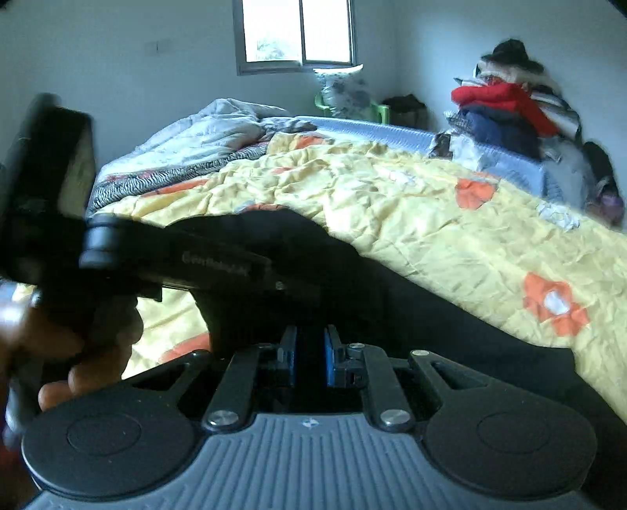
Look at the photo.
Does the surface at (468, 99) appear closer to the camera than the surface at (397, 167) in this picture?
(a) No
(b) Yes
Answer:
a
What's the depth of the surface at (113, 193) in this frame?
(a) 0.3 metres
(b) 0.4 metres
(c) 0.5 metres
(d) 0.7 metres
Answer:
d
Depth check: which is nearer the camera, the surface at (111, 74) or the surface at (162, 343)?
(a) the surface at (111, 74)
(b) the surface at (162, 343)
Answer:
b
